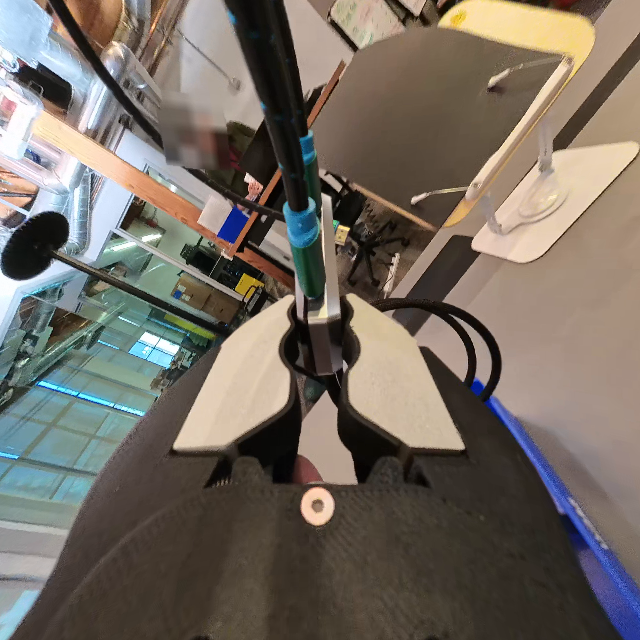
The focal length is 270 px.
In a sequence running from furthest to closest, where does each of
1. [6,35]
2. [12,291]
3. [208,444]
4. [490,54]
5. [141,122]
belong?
[12,291] → [6,35] → [490,54] → [141,122] → [208,444]

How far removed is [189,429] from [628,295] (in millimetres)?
510

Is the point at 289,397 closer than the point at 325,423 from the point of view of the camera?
Yes

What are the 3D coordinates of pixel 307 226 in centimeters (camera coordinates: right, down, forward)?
(-0.4, -2.9, 8.3)

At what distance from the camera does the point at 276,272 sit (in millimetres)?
2819

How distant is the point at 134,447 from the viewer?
62 mm

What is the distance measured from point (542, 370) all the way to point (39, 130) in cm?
328.3

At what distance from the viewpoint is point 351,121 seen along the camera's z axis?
1.781 ft

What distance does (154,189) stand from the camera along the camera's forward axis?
7.636ft

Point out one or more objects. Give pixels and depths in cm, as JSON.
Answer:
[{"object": "grey table", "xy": [554, 346], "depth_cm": 38.2}, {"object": "slim silver metal switch", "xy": [323, 332], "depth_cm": 10.5}]

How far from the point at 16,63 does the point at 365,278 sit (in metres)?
2.69

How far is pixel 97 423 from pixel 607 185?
22.096 feet

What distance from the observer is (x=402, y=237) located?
2.09m

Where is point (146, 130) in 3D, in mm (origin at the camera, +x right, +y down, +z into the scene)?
(-134, -147, 208)

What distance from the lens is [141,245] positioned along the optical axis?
3.58 meters

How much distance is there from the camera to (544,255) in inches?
17.98

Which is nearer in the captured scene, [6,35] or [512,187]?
[512,187]

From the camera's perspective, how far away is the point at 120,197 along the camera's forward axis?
3.33 m
